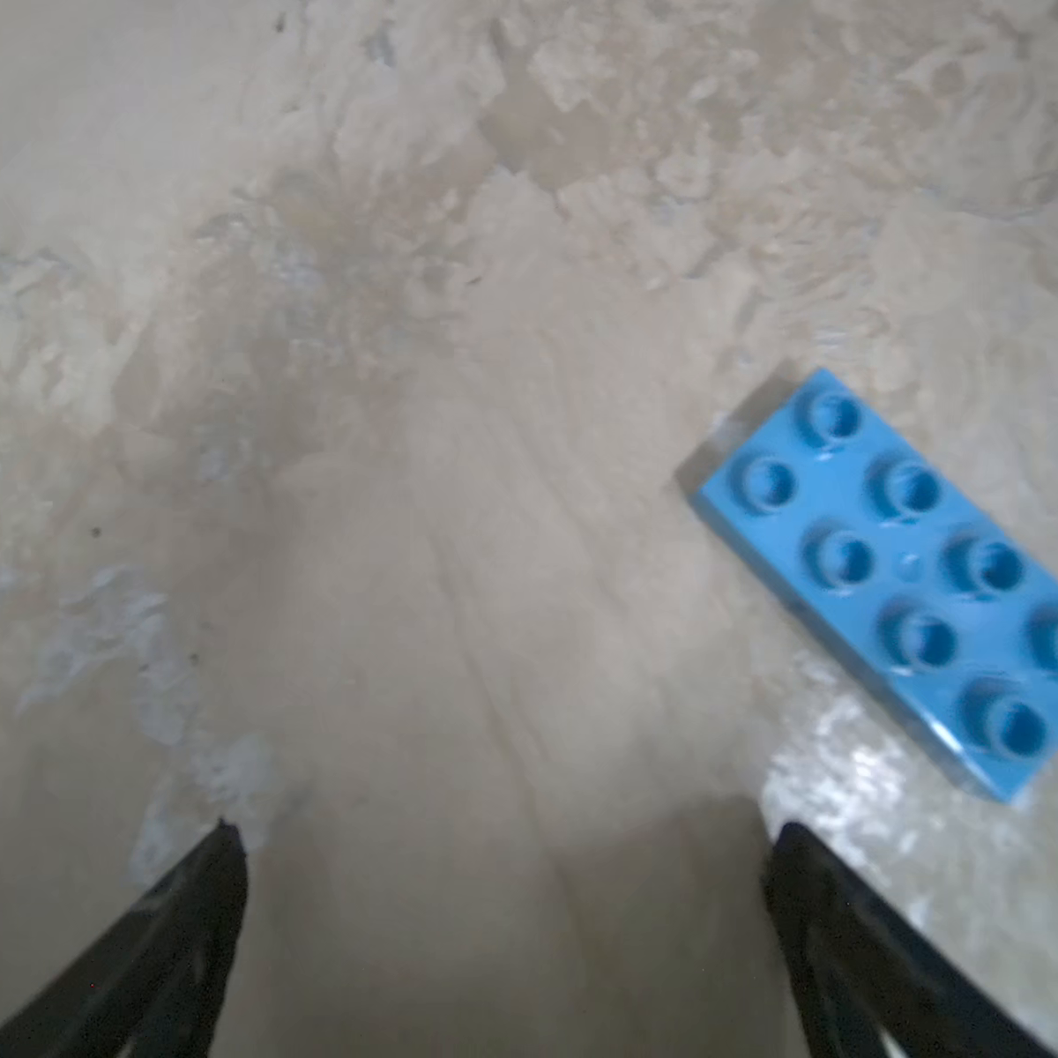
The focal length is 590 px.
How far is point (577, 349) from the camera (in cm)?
11.9
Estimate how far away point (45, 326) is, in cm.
12.8
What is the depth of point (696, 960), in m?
0.10
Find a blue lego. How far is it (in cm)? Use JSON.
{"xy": [935, 607], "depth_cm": 9.3}
